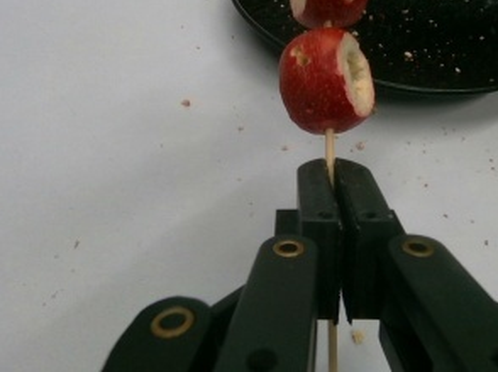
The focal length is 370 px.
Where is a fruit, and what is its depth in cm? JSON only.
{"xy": [324, 71], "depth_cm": 9.0}
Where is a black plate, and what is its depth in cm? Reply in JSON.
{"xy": [451, 31], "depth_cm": 23.7}
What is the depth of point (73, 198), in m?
0.146
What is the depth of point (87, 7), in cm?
22.8
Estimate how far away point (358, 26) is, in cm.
23.0
